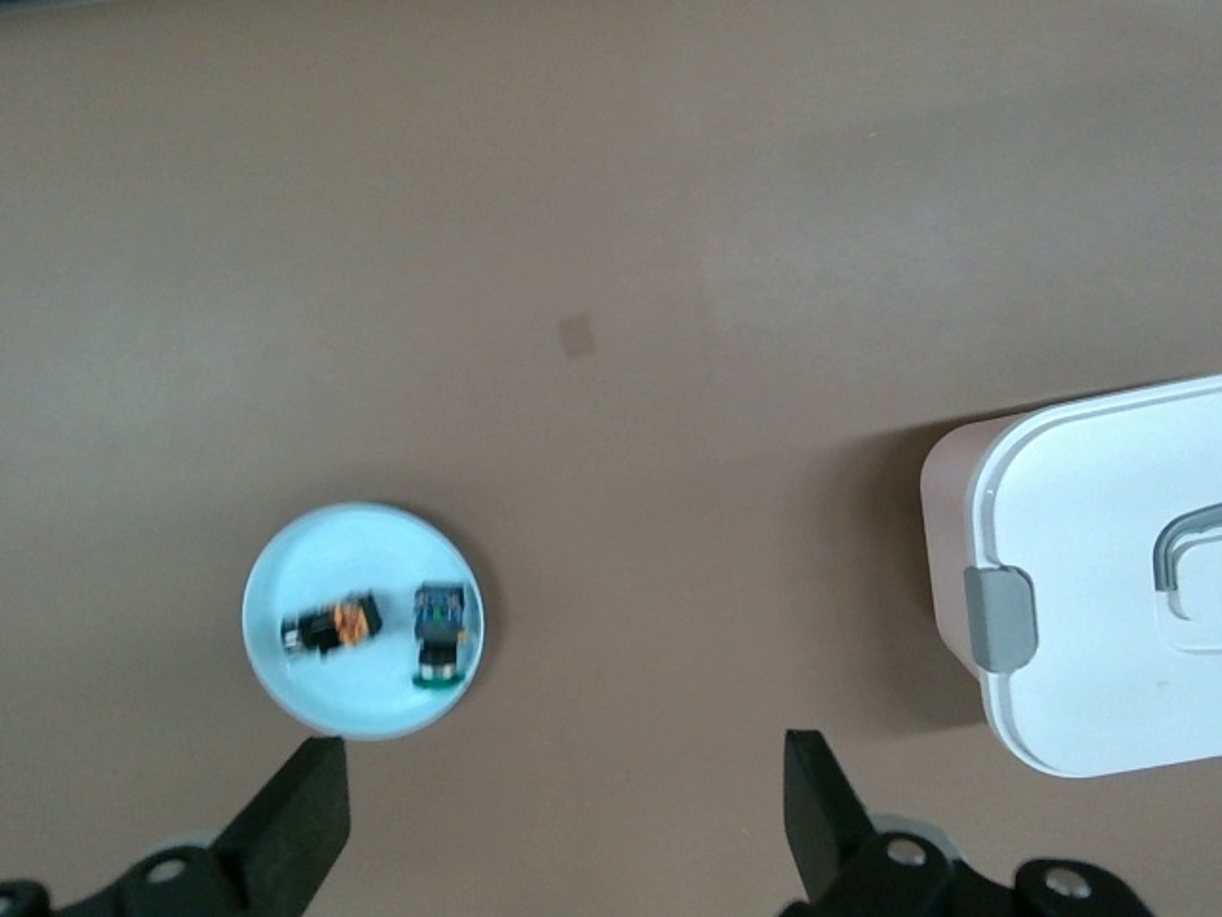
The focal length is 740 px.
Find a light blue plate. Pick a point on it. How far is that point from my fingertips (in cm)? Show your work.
Where the fingertips would meet: pixel (570, 746), depth ≈ 16.4 cm
Light blue plate: pixel (346, 549), depth ≈ 57.8 cm
Forward = object depth - fingertip depth = 57.8 - 16.4 = 41.4 cm
Right of the fingertips ≈ -20.1 cm
Down from the fingertips ≈ 0.2 cm
Distance = sqrt(forward^2 + right^2 + down^2) = sqrt(41.4^2 + (-20.1)^2 + 0.2^2) = 46.0 cm
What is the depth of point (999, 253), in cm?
55.9
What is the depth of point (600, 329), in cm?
56.1
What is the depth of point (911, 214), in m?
0.554
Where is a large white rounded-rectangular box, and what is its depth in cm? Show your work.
Pixel: (1075, 514)
Opposite edges: (1067, 403), (1110, 771)
Span in the image = sqrt((1110 - 1067)^2 + (771 - 403)^2) = 371 px
Real span ≈ 22.8 cm
Depth = focal length * real span / span in the image = 740 * 22.8 / 371 = 45.5 cm
